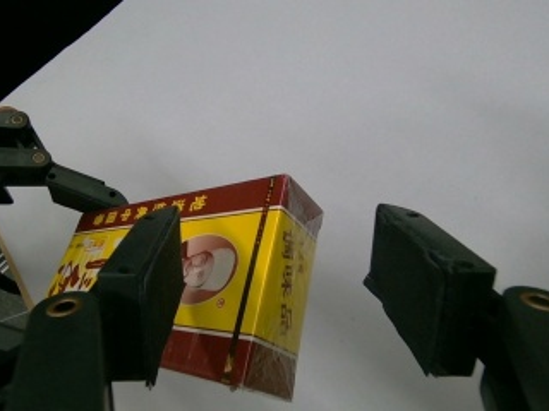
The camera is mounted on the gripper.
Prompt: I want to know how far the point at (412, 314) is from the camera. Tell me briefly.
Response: Estimated at 0.083 m.

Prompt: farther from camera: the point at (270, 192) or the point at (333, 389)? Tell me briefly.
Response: The more distant is the point at (333, 389).

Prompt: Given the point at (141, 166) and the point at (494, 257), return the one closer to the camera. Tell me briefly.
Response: Should be the point at (494, 257).

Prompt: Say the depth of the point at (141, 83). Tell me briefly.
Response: Depth: 0.375 m.

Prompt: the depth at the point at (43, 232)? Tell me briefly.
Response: 0.309 m.

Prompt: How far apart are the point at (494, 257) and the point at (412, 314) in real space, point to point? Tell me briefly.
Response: Looks like 0.152 m.

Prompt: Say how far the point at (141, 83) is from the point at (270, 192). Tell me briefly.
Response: ~0.317 m

